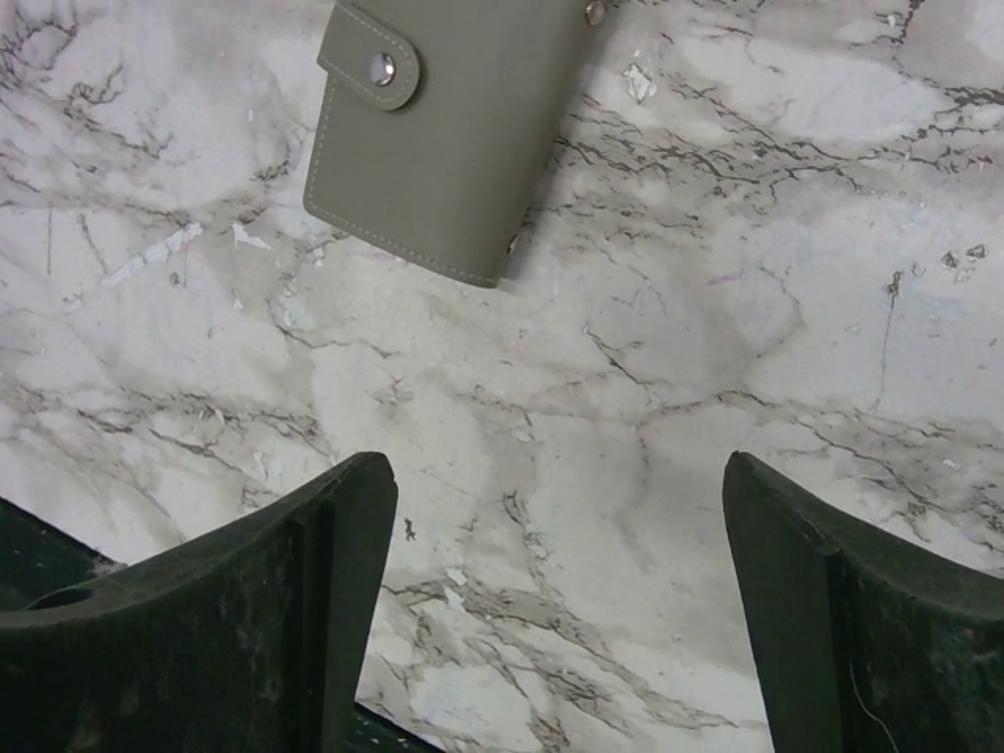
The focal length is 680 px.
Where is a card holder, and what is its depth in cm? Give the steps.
Location: (452, 74)
Edges: (318, 57), (550, 148)
Span in pixels = sqrt((550 - 318)^2 + (148 - 57)^2) = 249 px
Actual span ≈ 7.8 cm
Depth = focal length * actual span / span in pixels = 680 * 7.8 / 249 = 21.3 cm
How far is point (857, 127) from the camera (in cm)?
19.7
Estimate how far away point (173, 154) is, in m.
0.259
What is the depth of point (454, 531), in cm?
26.4
